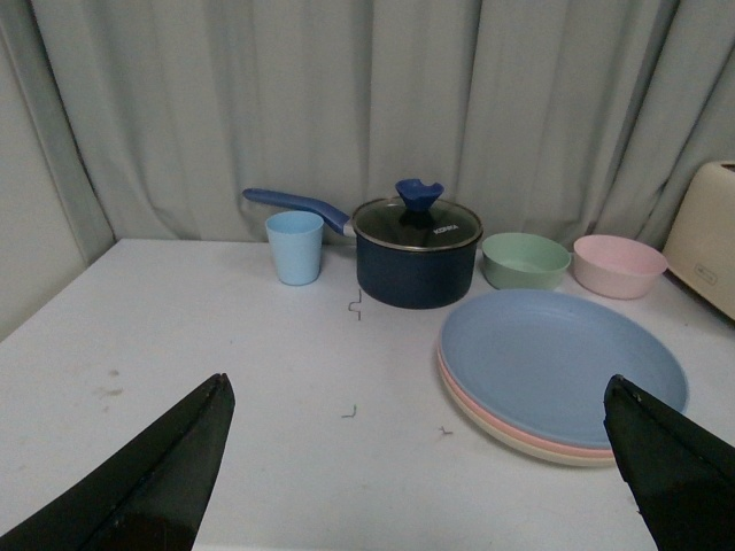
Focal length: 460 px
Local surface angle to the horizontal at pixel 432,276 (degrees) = 84
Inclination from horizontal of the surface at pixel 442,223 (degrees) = 3
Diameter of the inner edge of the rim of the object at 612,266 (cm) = 11.3
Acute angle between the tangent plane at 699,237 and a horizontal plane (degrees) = 89
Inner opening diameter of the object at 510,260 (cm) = 11.2
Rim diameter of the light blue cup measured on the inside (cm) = 6.5
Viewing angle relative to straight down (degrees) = 60
